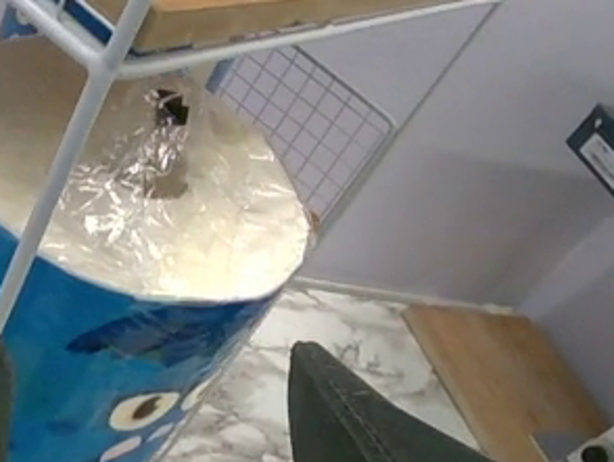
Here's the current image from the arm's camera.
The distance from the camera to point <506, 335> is 103 centimetres.
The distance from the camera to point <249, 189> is 24 centimetres.
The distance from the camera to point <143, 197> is 21 centimetres.
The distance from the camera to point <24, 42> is 23 centimetres.
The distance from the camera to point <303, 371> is 13 centimetres.
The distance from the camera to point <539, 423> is 92 centimetres.
